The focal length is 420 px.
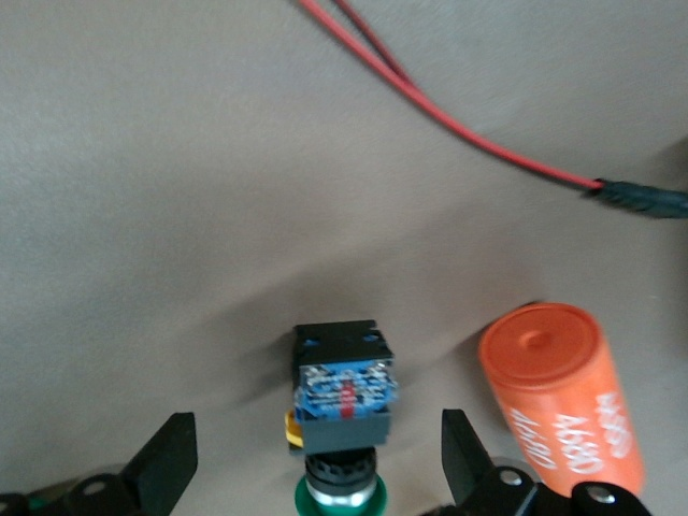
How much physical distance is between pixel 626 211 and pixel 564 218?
2.9 cm

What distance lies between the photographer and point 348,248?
0.16 m

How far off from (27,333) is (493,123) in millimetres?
182

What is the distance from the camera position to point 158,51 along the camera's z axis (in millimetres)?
124

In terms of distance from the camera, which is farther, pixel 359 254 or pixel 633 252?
pixel 633 252

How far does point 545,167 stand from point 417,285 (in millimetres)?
66

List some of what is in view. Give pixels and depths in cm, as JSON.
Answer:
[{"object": "green-capped button", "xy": [342, 415], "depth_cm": 14.7}]

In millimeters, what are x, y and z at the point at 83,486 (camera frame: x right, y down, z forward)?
(-66, 56, 102)

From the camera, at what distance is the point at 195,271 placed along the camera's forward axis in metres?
0.15

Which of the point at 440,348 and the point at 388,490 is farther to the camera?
the point at 388,490

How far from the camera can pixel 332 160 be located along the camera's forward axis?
0.14 m

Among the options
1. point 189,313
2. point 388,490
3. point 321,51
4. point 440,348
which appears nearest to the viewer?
point 321,51

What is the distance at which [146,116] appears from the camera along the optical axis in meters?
0.13

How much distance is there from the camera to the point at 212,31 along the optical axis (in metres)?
0.12

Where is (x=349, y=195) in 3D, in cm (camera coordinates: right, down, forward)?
(0.1, -2.4, 15.0)

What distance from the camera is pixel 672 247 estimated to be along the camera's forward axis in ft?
0.61

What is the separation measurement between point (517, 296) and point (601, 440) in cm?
6.2

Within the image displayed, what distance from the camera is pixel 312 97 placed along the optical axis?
5.36 inches
